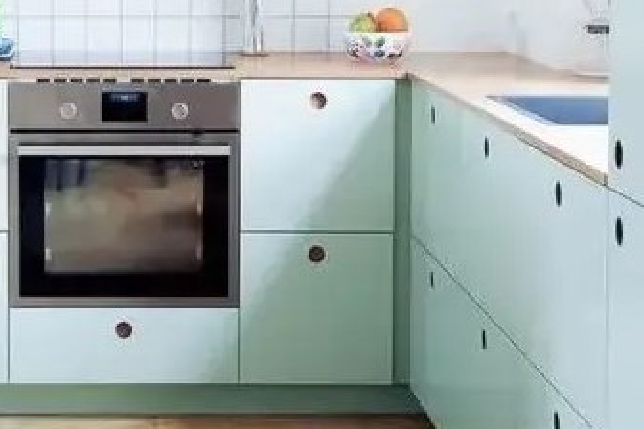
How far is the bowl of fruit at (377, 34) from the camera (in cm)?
423.4
